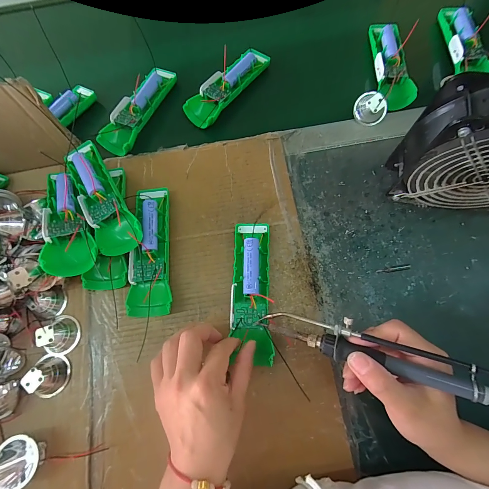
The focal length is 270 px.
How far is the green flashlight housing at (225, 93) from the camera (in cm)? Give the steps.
Edge pixels: (259, 51), (190, 122)
Real size ≈ 14.8 cm
Size in pixels = √((259 − 190)² + (122 − 51)²) = 99 px
Depth = focal length × real size ÷ size in pixels = 270 × 14.8 ÷ 99 = 40.4 cm
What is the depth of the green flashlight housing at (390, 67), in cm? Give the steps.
Edge pixels: (376, 24), (402, 109)
Real size ≈ 13.0 cm
Size in pixels = √((402 − 376)² + (109 − 24)²) = 89 px
Depth = focal length × real size ÷ size in pixels = 270 × 13.0 ÷ 89 = 39.4 cm
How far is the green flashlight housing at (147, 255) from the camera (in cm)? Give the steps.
Edge pixels: (149, 190), (149, 317)
Real size ≈ 15.4 cm
Size in pixels = 317 − 190 = 127 px
Depth = focal length × real size ÷ size in pixels = 270 × 15.4 ÷ 127 = 32.7 cm
